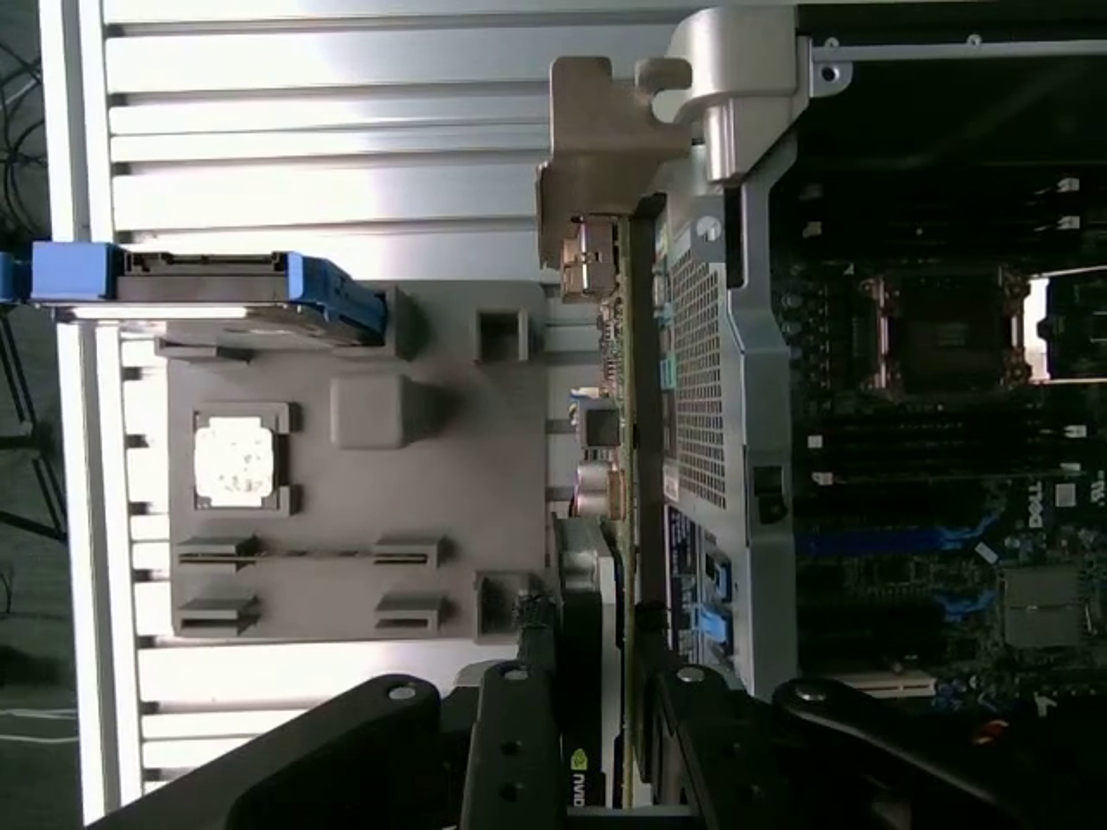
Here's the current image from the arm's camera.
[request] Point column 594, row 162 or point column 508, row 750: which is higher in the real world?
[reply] point column 508, row 750
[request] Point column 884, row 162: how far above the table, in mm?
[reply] 17 millimeters
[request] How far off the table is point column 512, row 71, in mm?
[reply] 0 millimeters
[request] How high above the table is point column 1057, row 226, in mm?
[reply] 20 millimeters
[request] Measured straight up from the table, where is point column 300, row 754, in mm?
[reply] 316 millimeters
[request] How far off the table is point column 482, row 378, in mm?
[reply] 0 millimeters
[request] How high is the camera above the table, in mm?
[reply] 398 millimeters
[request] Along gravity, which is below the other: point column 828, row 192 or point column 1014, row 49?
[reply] point column 828, row 192
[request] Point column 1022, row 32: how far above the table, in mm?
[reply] 160 millimeters
